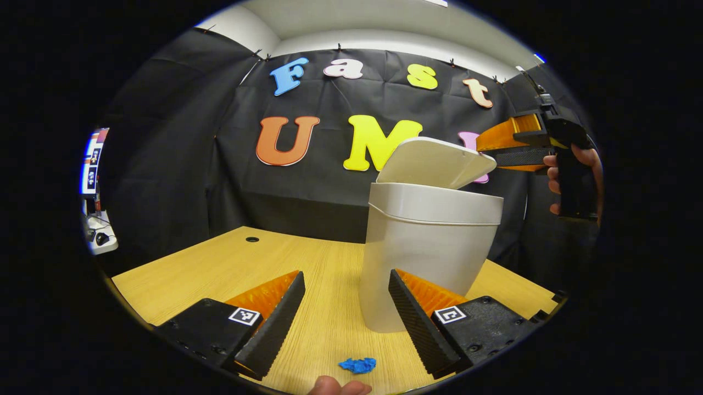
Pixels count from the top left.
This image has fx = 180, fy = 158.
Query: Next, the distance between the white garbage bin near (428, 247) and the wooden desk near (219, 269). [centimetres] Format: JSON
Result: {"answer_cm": 44.5}
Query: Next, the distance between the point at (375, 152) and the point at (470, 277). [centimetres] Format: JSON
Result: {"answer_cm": 64.3}
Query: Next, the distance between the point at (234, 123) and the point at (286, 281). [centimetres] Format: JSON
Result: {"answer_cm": 94.2}
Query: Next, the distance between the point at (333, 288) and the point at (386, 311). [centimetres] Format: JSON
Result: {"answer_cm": 17.7}
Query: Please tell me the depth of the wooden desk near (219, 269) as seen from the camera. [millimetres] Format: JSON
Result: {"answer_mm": 309}
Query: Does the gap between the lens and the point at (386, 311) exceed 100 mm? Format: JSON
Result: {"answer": true}
